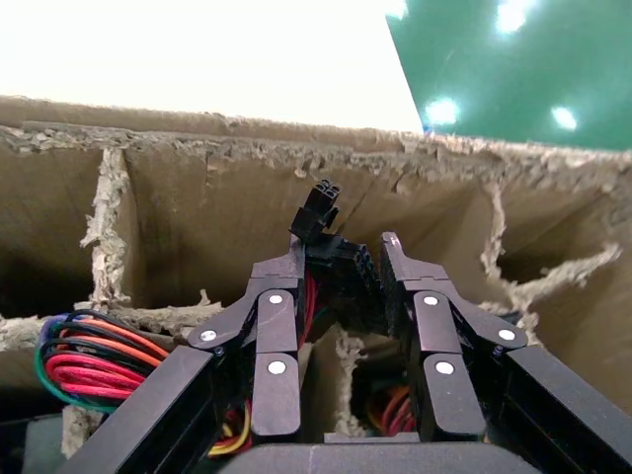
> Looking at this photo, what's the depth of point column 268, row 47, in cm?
About 54.5 centimeters
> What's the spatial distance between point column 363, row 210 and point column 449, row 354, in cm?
About 15.4 centimeters
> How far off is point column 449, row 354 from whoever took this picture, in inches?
About 3.5 inches
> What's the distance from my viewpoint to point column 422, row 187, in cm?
About 22.3 centimeters
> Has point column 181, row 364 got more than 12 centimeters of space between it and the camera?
No
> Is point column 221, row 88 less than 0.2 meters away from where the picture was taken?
No
